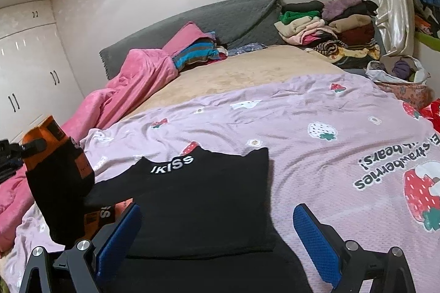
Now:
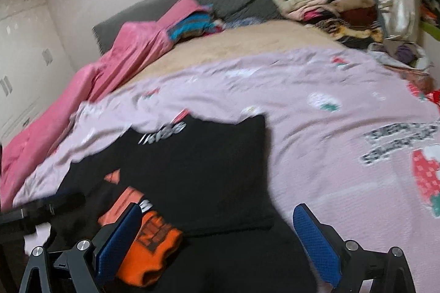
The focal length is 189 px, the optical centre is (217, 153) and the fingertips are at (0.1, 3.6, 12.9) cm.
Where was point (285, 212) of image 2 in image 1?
[285, 236]
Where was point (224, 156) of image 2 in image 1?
[231, 187]
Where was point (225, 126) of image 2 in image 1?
[232, 158]
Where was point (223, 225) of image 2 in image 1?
[230, 249]
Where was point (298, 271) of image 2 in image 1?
[297, 286]
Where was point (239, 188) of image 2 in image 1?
[245, 216]
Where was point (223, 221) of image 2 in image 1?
[230, 245]
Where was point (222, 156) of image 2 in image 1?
[230, 186]
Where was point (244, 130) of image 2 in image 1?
[249, 162]
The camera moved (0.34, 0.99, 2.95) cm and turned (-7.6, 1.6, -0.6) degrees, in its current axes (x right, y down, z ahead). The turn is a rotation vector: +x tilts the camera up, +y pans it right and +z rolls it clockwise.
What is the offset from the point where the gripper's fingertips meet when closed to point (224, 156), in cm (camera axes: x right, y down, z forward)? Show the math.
In image 1: (231, 187)
Lens distortion: small
Corrected for the turn = (231, 187) rotated by (7.6, -1.6, 0.6) degrees = (225, 162)
Shift in y = 162 - 156 = 6 px, too small to triangulate
Depth by eye ≈ 24.5 cm
Right of the camera = (x - centre x) * depth / focal length = (224 - 217) * 24.5 / 189 = 0.9 cm
Down from the camera = (y - centre y) * depth / focal length = (156 - 153) * 24.5 / 189 = 0.4 cm
From the fingertips = (right, down, depth) - fingertips = (0.9, 0.4, 24.5) - (0.1, 3.6, 12.9) = (0.8, -3.2, 11.6) cm
Between the fingers? no
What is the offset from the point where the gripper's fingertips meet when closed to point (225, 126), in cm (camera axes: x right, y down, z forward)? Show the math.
In image 1: (232, 158)
Lens distortion: small
Corrected for the turn = (232, 158) rotated by (7.6, -1.6, 0.6) degrees = (227, 133)
Shift in y = 133 - 126 = 7 px, too small to triangulate
Depth by eye ≈ 30.9 cm
Right of the camera = (x - centre x) * depth / focal length = (225 - 217) * 30.9 / 189 = 1.3 cm
Down from the camera = (y - centre y) * depth / focal length = (126 - 153) * 30.9 / 189 = -4.4 cm
From the fingertips = (right, down, depth) - fingertips = (1.3, -4.4, 30.9) - (0.1, 3.6, 12.9) = (1.2, -8.0, 18.0) cm
Between the fingers? no
